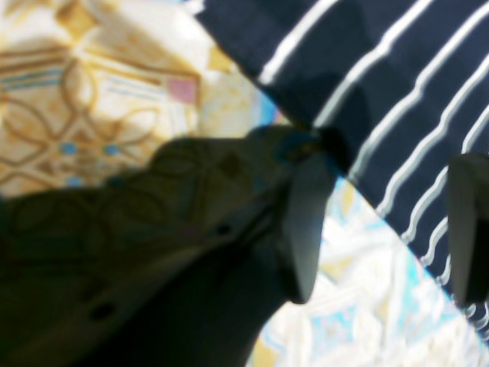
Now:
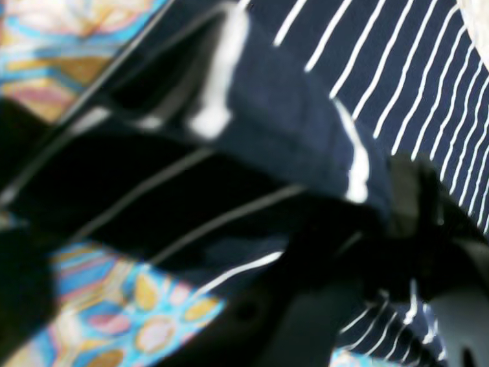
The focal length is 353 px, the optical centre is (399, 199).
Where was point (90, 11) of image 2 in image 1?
out of view
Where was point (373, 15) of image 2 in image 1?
out of view
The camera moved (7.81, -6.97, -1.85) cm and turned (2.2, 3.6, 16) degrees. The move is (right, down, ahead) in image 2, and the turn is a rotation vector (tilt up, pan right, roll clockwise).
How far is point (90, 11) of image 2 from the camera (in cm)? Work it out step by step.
In image 1: out of view, so can't triangulate
Depth ≈ 14.7 cm
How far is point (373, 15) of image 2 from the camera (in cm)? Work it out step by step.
In image 1: out of view, so can't triangulate
Depth ≈ 27.8 cm
